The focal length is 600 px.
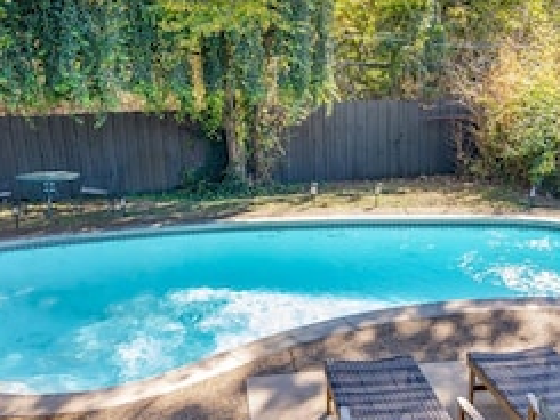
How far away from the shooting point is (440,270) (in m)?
8.44

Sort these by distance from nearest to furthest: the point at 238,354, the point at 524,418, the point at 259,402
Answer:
the point at 524,418 → the point at 259,402 → the point at 238,354

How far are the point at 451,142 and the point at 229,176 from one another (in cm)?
492

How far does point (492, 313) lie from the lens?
5488mm

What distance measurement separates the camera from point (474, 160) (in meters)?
12.4

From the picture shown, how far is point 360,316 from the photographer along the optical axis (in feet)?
18.4

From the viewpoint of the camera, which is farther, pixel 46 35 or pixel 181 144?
pixel 181 144

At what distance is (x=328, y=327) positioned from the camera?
5369 mm

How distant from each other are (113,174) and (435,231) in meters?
6.61

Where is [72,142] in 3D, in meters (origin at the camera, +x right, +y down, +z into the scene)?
(-4.02, -1.28, 12.12)

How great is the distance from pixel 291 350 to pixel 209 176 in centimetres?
805

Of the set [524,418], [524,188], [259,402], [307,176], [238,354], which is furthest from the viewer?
[307,176]

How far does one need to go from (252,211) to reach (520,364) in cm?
694

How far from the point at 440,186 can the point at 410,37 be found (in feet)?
13.9

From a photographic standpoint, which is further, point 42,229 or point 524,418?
point 42,229

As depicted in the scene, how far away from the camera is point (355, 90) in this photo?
50.4ft

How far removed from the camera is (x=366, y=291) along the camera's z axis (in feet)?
26.3

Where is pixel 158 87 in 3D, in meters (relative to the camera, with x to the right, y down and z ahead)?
(-2.09, -2.12, 10.89)

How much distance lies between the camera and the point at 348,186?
12552 millimetres

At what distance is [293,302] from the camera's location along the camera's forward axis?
25.3 feet

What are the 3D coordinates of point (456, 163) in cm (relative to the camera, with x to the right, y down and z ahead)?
(390, -100, 1312)

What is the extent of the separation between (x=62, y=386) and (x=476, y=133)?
9144mm

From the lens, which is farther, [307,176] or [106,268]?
[307,176]
